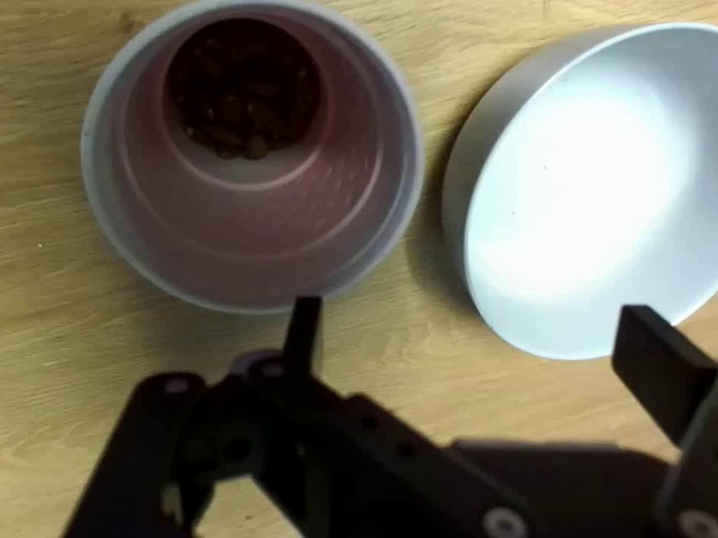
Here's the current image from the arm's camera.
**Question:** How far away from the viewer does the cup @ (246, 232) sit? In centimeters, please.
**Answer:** about 21.5 cm

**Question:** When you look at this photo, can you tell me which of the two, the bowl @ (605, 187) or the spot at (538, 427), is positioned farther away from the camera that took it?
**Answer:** the spot at (538, 427)

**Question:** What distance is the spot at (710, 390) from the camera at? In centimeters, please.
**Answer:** about 11.7 cm

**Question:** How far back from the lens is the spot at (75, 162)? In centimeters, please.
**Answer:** about 26.0 cm

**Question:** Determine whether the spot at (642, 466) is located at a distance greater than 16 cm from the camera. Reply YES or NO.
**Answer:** NO

